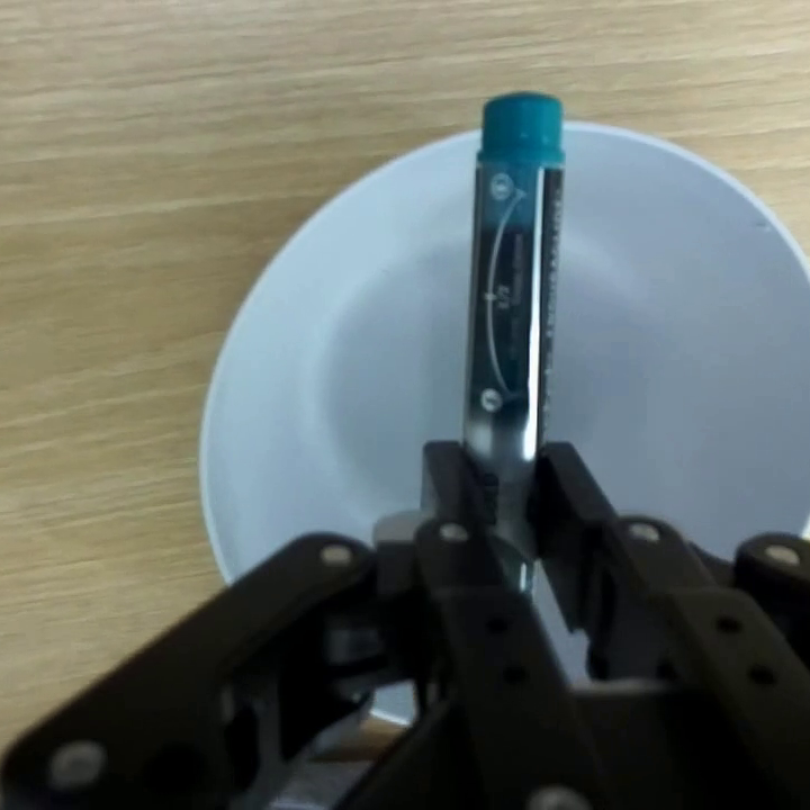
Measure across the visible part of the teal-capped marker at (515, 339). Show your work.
Real size ≈ 1.5 cm
Edges: (469, 337), (551, 342)
Size in the image = sqrt((551 - 469)^2 + (342 - 337)^2) = 82 px
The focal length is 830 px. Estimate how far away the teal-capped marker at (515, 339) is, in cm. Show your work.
Depth = focal length * real size / size in the image = 830 * 1.5 / 82 = 15.2 cm
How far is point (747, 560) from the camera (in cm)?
11.9
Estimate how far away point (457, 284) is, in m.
0.243
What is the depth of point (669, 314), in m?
0.236
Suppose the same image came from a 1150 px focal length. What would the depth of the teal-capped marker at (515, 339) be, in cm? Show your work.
Depth = focal length * real size / size in the image = 1150 * 1.5 / 82 = 21.0 cm
